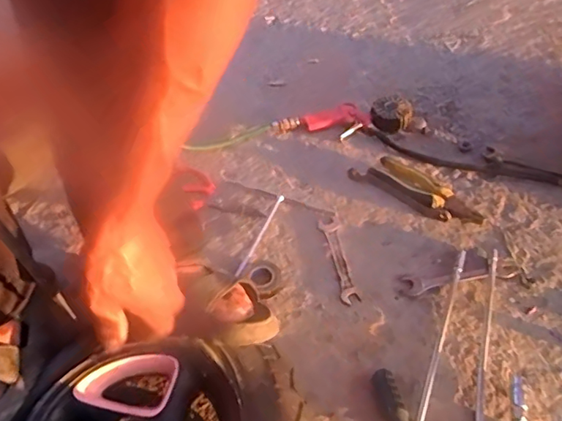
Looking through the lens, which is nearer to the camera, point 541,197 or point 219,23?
point 219,23

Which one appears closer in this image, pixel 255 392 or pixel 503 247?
pixel 255 392

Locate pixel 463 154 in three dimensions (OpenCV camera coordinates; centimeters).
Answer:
(32.0, -9.8, 92.3)

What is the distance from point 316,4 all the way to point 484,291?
92.9cm

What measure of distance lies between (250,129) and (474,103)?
441 mm

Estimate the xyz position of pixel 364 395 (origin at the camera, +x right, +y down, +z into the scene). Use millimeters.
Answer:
(97, 213, 607)

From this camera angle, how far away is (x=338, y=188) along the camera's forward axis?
869mm

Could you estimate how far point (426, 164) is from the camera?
2.918 feet

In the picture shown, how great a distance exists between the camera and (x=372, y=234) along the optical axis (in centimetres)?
79.4

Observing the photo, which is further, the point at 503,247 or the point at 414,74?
the point at 414,74

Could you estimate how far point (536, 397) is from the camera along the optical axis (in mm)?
607

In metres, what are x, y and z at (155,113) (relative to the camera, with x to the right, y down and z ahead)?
(-0.087, -0.067, 0.366)

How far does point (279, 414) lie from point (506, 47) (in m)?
0.984

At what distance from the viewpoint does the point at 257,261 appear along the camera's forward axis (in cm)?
75.7

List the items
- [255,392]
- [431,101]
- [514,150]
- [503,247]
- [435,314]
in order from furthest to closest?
[431,101] > [514,150] > [503,247] > [435,314] > [255,392]

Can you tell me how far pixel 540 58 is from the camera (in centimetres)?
110.9

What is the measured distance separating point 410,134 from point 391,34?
0.375 metres

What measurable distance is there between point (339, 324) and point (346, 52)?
0.723 m

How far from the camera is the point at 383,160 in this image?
895 mm

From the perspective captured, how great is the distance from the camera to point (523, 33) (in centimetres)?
119.0

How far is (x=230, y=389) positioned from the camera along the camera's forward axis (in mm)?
540

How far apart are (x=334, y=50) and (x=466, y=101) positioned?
334 millimetres

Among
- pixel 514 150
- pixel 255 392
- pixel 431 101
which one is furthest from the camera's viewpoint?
pixel 431 101
